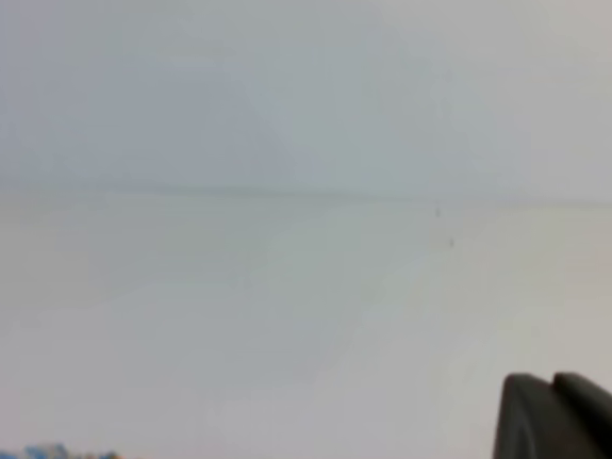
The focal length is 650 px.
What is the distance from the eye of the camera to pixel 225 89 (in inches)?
18.89

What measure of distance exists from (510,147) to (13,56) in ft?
1.221

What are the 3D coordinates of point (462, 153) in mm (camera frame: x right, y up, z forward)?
(120, 58, 506)

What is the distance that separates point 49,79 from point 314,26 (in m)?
0.198

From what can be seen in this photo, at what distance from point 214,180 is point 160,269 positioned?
0.351 feet

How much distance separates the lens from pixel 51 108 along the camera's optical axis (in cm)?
49.0

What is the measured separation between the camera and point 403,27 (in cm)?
45.0

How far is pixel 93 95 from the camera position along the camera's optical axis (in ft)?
1.585

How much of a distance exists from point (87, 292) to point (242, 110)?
175 mm

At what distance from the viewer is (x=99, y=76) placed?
475 mm

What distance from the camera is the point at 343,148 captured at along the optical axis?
505mm

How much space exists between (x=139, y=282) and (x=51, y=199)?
135 millimetres

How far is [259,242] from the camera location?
47.3 cm

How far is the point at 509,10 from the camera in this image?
0.441m

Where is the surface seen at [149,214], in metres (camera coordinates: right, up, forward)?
(-0.122, 0.012, 0.501)

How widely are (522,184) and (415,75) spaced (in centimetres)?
12.8

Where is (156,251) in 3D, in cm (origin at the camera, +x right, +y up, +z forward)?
(-10.7, -1.6, 46.1)

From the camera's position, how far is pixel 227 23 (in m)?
0.451
